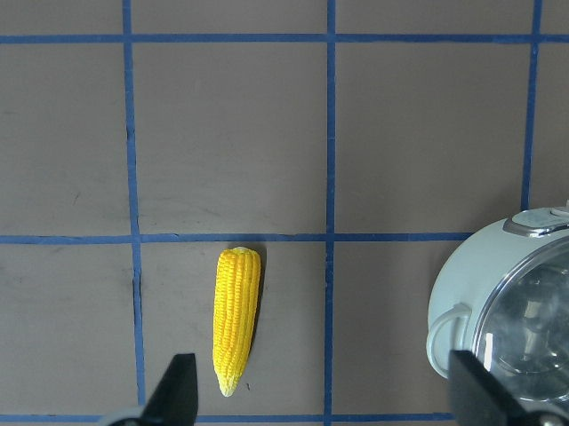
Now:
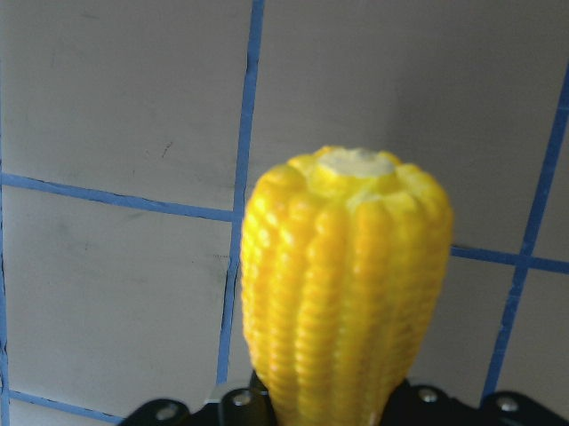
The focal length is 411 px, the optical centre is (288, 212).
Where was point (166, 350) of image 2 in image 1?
[94, 350]
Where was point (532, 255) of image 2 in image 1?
[334, 232]
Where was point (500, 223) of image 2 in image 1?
[309, 215]
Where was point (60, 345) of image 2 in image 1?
[5, 365]
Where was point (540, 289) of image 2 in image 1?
[343, 254]
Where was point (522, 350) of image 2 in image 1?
[342, 297]
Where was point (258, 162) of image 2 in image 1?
[144, 198]
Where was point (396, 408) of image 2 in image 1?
on the gripper
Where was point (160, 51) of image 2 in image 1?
[64, 131]
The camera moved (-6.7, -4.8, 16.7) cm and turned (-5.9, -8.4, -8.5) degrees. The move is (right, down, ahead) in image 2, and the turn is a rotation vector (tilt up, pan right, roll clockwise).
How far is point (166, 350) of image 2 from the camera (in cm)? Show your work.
Same point in image 1: (94, 350)
Lens distortion: small
With the camera's turn undone = (94, 350) rotated by (5.9, 8.4, 8.5) degrees = (153, 275)
Parallax in y = 275 - 350 = -75 px
Pixels from centre = 275 - 212 = 63 px
Depth = (focal length * move down - pixels from centre * move ahead) / parallax = (411 * (-4.8) - 63 * 16.7) / (-75) = (-1972.8 - 1052.1) / (-75) = -3024.9 / (-75) = 40.3 cm
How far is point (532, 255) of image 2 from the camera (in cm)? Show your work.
Same point in image 1: (334, 232)
Lens distortion: small
With the camera's turn undone = (334, 232) rotated by (5.9, 8.4, 8.5) degrees = (396, 201)
Parallax in x = 396 - 532 = -136 px
Pixels from centre = 396 - 288 = 108 px
Depth = (focal length * move right - pixels from centre * move ahead) / parallax = (411 * (-6.7) - 108 * 16.7) / (-136) = (-2753.7 - 1803.6) / (-136) = -4557.3 / (-136) = 33.5 cm
